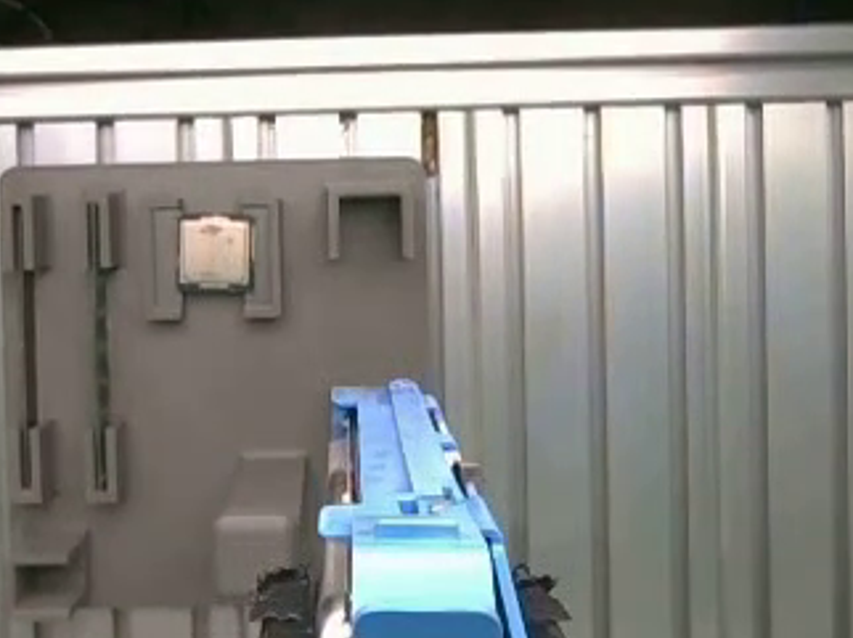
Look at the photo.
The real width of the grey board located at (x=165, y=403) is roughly 202 mm.
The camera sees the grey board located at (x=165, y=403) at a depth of 509 mm.
